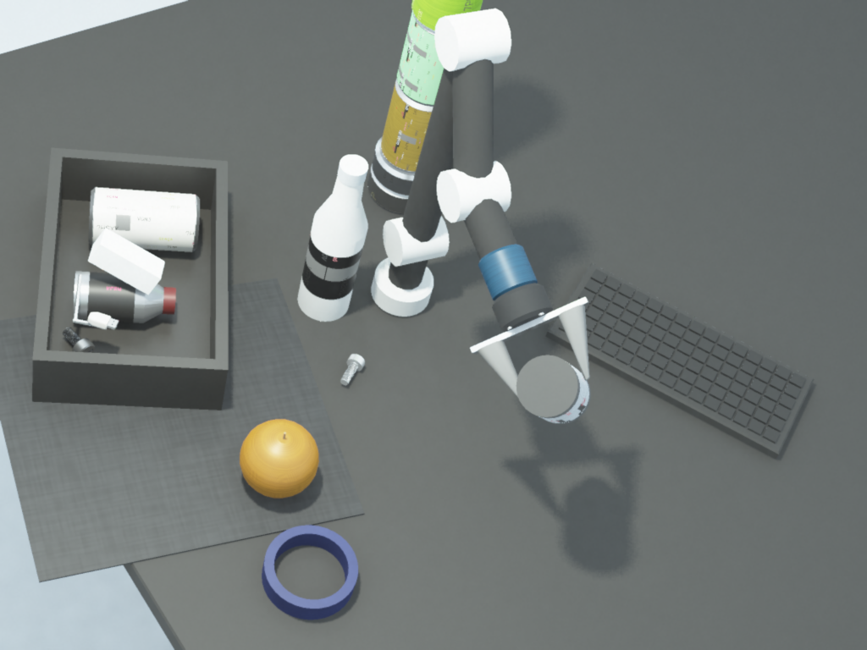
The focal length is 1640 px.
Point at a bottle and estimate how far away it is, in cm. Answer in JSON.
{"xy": [121, 299], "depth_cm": 178.6}
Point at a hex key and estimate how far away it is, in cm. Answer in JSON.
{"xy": [77, 303], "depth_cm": 176.0}
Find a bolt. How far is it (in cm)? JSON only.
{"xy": [353, 366], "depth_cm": 183.9}
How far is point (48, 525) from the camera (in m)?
1.657
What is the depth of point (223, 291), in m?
1.787
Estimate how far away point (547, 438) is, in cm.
184.6
